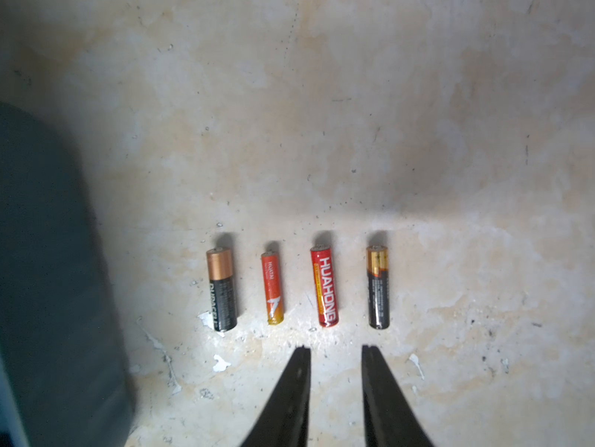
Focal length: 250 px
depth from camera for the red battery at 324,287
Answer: About 15.4 centimetres.
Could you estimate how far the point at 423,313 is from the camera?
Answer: About 16.5 centimetres.
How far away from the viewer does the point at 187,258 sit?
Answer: About 17.2 centimetres.
